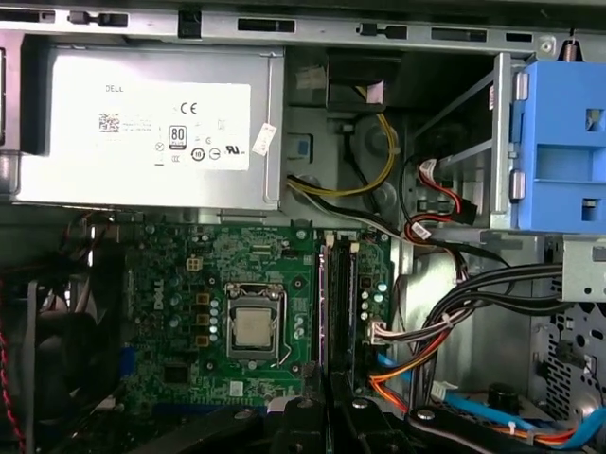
the grey power supply at [143, 124] depth (from camera) ... 18.4 cm
true distance the spot at pixel [354, 291] to the grey power supply at [143, 124] ... 20.9 cm
further back: the spot at pixel [401, 89] or the spot at pixel [550, 157] ... The spot at pixel [401, 89]
